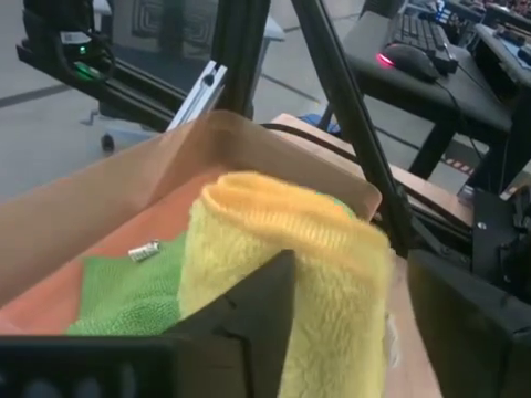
In this picture, the soft yellow microfiber towel @ (261, 216) is left of the gripper or right?
A. right
B. left
Answer: B
For the green towel @ (123, 287), what's the left/right correction for the gripper?
A. left 14 cm
B. right 14 cm
Answer: A
Seen from my wrist camera, is the soft yellow microfiber towel @ (261, 216) above or below my line, and how far?
Answer: Up 1 cm.
How far in front of the end effector tip, along its axis, is the green towel @ (123, 287)?
A. 6 cm
B. 11 cm
Answer: B
What distance along the pointing axis separates the jaws from the soft yellow microfiber towel @ (261, 216)?
Answer: 1 cm.
